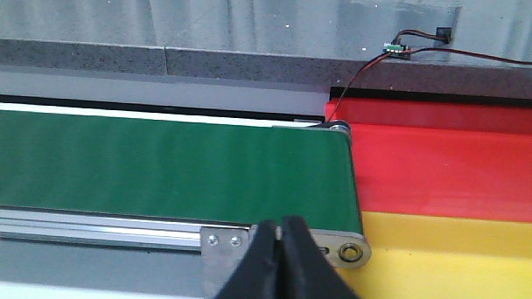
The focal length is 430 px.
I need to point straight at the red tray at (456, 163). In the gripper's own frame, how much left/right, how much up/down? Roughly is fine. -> It's 20 cm right and 14 cm down in the gripper's frame.
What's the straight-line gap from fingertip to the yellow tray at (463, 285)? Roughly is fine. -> The yellow tray at (463, 285) is 28 cm away.
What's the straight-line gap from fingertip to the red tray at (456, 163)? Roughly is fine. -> The red tray at (456, 163) is 44 cm away.
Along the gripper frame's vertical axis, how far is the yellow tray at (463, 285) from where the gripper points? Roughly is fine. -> Move 16 cm down.
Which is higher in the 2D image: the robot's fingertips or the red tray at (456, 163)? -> The red tray at (456, 163) is higher in the 2D image.
